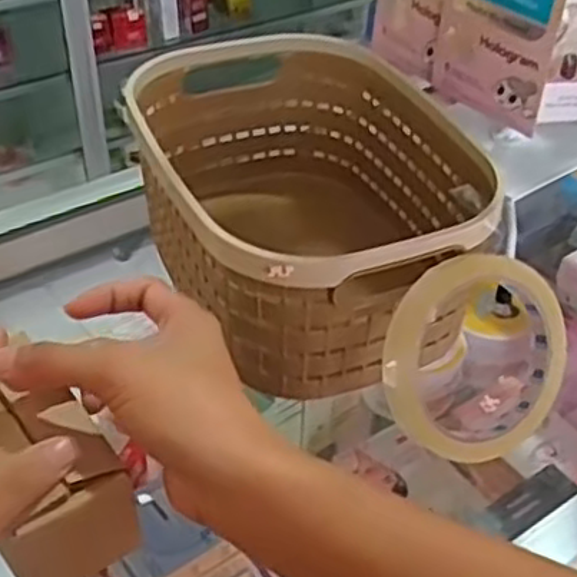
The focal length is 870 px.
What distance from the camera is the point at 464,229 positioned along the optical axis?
0.405 meters

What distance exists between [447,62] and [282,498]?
0.993 feet

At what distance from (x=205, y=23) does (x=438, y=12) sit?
158.8cm

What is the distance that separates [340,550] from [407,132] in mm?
284

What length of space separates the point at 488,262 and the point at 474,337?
1.065 feet

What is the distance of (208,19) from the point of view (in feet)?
6.625

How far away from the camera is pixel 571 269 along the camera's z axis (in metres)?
0.618

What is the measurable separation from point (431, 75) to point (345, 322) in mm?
194

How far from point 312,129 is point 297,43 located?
0.065 metres

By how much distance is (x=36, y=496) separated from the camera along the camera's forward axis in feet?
1.066

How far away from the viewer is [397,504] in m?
0.309

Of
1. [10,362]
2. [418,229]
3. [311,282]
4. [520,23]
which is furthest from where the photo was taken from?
[418,229]

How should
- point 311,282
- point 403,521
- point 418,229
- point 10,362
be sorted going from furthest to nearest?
point 418,229 → point 311,282 → point 10,362 → point 403,521

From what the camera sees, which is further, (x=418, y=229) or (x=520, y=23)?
(x=418, y=229)

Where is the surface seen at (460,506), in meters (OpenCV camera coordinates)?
(0.129, 0.163, 0.642)

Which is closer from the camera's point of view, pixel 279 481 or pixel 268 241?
pixel 279 481

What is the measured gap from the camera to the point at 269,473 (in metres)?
0.312

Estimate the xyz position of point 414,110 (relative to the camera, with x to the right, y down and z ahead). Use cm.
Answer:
(7.3, -10.2, 50.4)

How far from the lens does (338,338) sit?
1.363 ft

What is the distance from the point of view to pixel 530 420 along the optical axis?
16.48 inches

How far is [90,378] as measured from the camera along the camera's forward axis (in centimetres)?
33.4

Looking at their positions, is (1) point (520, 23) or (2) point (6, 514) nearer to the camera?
(2) point (6, 514)

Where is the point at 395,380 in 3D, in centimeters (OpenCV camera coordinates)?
(4.9, 4.2, 39.5)
